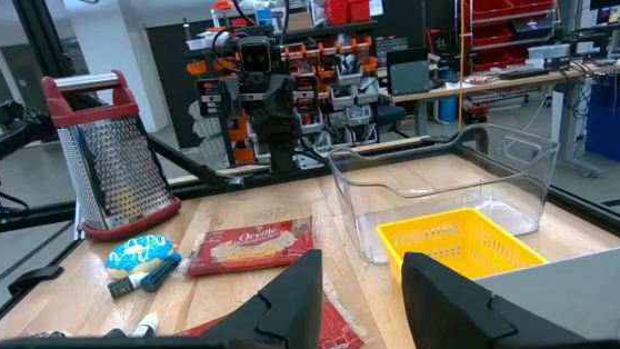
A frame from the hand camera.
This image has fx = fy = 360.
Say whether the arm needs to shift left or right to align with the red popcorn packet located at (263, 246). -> left
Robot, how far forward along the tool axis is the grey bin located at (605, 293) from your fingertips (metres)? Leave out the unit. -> 0.114
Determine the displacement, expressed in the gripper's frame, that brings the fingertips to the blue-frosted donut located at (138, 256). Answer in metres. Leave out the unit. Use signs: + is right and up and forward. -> -0.257, -0.173, 0.315
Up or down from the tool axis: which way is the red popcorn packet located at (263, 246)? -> down
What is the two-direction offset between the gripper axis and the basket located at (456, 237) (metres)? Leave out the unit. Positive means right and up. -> 0.130, -0.116
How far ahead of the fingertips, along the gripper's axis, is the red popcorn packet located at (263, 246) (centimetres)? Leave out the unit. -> 33.2
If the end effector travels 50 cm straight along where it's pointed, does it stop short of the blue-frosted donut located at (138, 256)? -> nope
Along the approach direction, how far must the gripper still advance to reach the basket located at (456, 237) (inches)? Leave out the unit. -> 10.1
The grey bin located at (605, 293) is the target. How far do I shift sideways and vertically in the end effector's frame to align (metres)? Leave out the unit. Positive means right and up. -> 0.184, -0.091
